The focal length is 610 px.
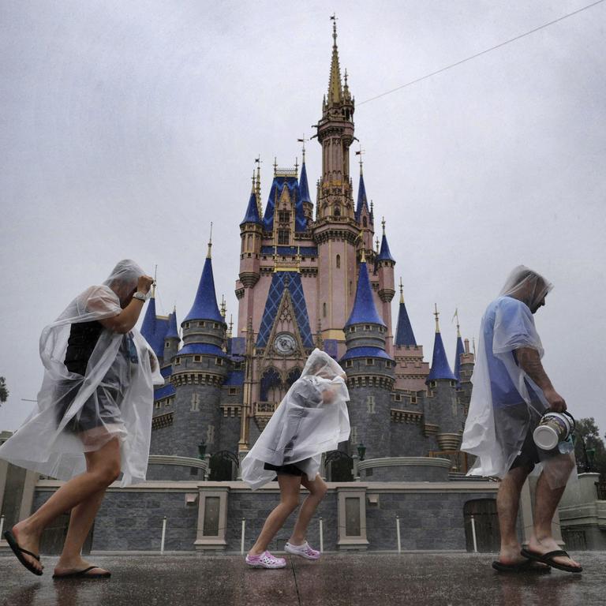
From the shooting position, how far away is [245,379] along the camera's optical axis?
3756cm

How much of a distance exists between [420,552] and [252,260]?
108 ft

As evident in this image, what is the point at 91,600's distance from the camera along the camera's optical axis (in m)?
2.61

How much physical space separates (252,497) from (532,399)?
610 inches

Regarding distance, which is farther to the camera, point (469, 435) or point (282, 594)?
point (469, 435)

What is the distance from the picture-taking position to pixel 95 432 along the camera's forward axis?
3.72m

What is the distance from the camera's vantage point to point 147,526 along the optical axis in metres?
18.1

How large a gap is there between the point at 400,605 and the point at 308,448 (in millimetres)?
2599

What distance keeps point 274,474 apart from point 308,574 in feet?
4.08

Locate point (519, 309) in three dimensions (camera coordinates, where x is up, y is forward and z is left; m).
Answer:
(-0.05, 4.25, -1.51)

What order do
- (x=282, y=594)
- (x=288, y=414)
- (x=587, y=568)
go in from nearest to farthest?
(x=282, y=594), (x=587, y=568), (x=288, y=414)

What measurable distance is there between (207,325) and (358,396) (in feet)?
34.3

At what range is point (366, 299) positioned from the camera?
1610 inches

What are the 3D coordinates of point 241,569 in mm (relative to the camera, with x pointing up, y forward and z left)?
(-1918, 4398, 440)

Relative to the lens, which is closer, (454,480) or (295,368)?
(454,480)

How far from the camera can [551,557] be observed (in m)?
3.68

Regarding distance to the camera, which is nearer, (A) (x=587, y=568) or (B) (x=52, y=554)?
(A) (x=587, y=568)

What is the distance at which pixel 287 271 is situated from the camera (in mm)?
46094

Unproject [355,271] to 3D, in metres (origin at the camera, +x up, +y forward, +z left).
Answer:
(2.45, 46.75, -4.02)

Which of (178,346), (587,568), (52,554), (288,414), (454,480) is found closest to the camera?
(587,568)

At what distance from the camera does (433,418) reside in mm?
40156

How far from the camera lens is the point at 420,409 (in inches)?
1582

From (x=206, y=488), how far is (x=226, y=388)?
65.9 feet
